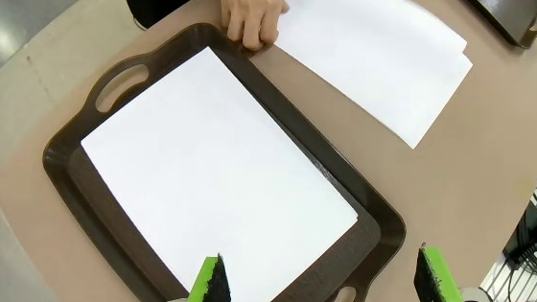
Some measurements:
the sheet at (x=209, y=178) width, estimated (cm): 21.4
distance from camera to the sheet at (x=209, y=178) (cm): 40.1
